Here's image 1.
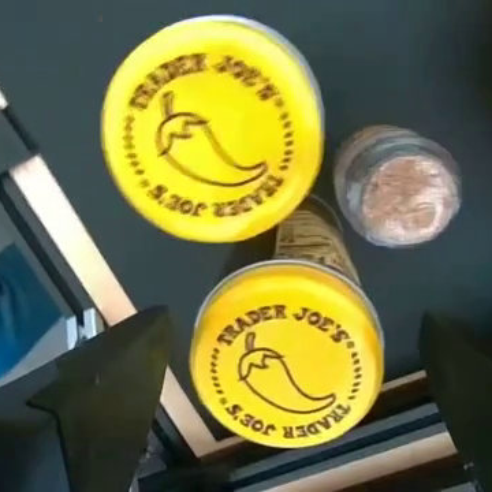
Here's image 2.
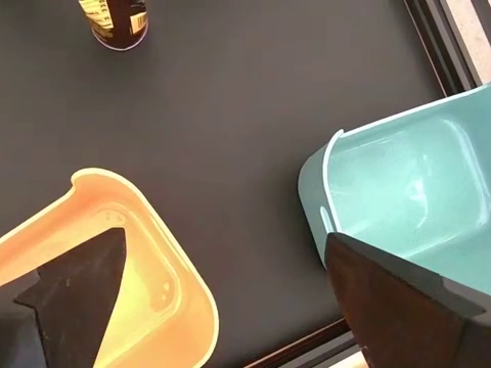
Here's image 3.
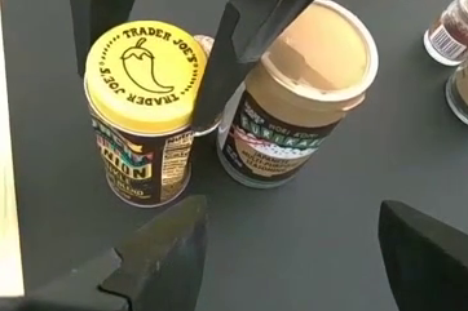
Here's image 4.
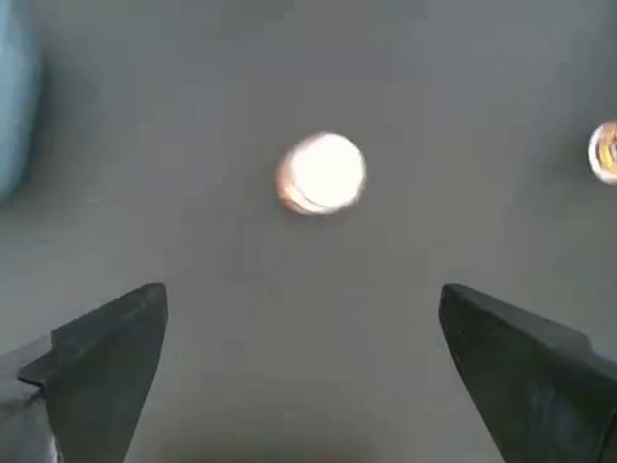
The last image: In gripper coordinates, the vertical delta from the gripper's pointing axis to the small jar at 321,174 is 1.1 centimetres up.
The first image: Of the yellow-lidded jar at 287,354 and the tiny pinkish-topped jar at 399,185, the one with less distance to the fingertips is the yellow-lidded jar.
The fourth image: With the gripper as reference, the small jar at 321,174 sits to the right.
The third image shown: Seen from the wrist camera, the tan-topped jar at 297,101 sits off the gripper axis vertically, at 1.0 centimetres up.
